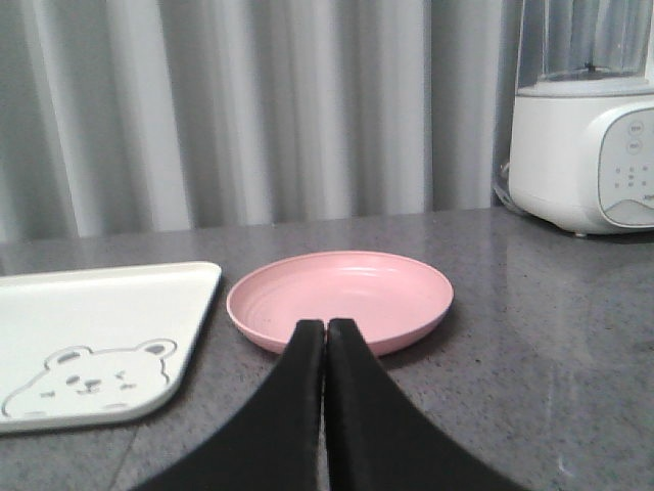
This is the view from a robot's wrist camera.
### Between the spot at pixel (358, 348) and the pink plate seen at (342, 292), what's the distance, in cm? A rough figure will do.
40 cm or so.

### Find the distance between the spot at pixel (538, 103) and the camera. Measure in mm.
Somewhere near 628 mm.

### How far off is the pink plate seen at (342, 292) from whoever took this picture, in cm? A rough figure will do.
Somewhere near 50 cm.

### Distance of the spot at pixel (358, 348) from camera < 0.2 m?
Yes.

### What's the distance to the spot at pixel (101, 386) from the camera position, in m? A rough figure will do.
I'd say 0.37 m.

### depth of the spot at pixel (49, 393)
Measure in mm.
The depth is 371 mm.

